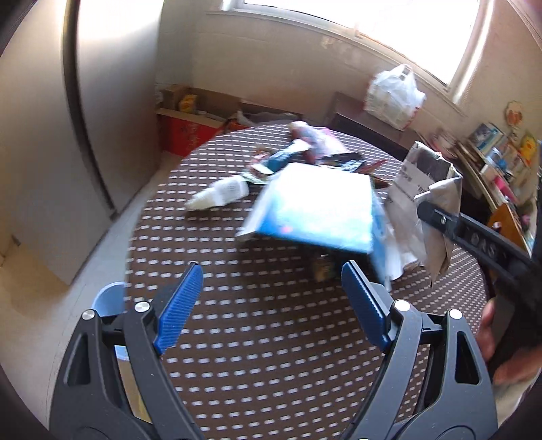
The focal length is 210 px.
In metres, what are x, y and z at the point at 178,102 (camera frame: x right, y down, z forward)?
(-0.558, -0.634, 1.030)

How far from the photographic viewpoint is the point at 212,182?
9.04 inches

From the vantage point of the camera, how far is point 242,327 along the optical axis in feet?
0.462

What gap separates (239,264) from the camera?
0.175m

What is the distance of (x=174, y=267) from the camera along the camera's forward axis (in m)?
0.158

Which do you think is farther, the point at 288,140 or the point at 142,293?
the point at 288,140

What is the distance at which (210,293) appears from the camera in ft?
0.500

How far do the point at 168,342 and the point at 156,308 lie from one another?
15 mm

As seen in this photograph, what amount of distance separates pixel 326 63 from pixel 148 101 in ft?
2.952

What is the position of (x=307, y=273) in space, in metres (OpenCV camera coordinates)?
(0.032, 0.058, 0.184)

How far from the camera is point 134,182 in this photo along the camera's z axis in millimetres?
920

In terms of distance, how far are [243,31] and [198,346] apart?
1257 mm

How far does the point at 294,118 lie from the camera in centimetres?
94.1

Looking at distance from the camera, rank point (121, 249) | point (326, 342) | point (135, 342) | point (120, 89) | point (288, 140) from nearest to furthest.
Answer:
point (135, 342)
point (326, 342)
point (288, 140)
point (120, 89)
point (121, 249)

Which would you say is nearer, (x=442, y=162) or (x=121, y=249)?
(x=442, y=162)

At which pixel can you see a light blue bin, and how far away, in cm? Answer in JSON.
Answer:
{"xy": [110, 298], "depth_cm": 47.3}

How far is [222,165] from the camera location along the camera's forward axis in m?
0.252

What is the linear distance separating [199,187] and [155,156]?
1.049 metres
